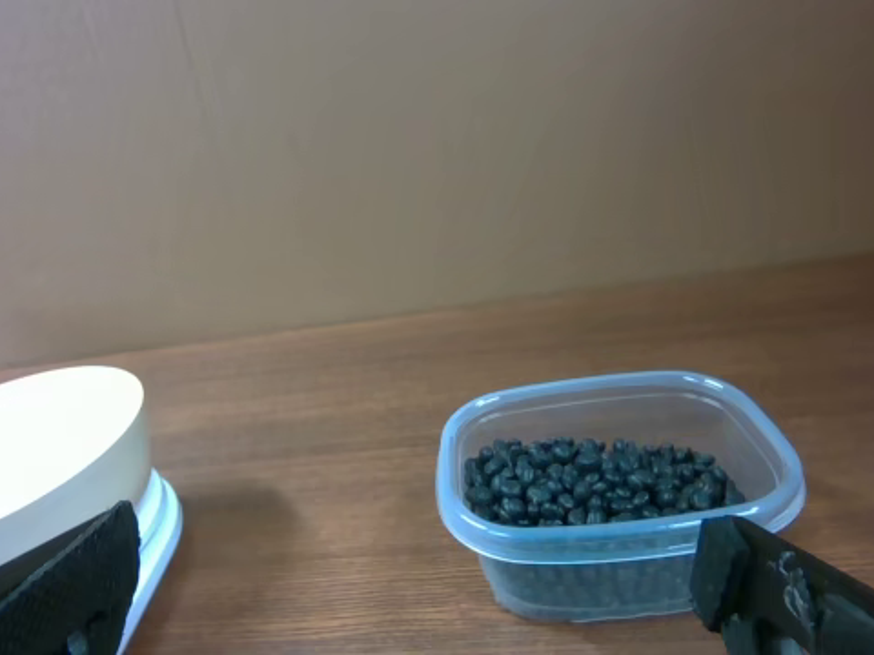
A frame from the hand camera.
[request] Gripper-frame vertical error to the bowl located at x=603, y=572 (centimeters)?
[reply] Down: 13.0cm
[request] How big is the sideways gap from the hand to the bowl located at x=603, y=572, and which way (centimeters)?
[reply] Right: 7.6cm
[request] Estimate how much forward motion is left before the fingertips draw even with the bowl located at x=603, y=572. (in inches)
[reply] 4.5in
